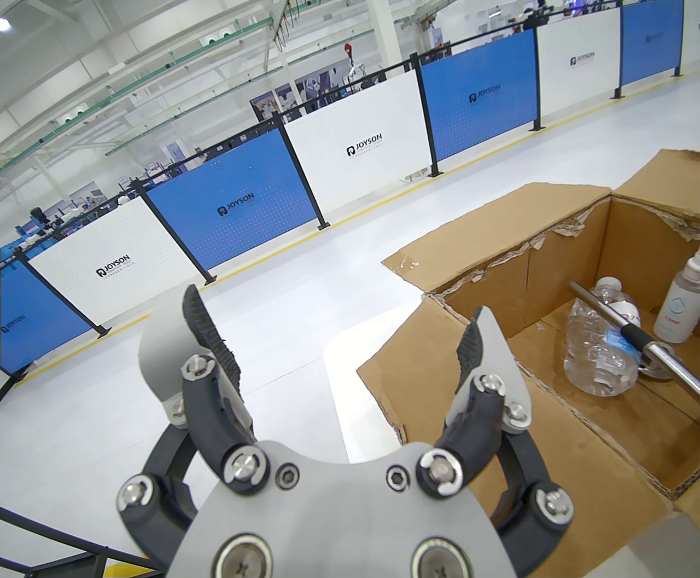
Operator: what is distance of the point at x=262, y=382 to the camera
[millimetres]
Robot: Depth: 1459 millimetres.
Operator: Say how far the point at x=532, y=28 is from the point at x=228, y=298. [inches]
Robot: Straight line: 162.2 inches.
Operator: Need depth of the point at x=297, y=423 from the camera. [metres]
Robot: The point at x=297, y=423 sits about 1.197 metres away.
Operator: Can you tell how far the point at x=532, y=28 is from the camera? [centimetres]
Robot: Looks like 241.5 centimetres.
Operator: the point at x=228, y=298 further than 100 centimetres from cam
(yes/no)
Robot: Yes.
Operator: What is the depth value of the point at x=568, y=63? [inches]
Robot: It's roughly 104.3 inches from the lens.
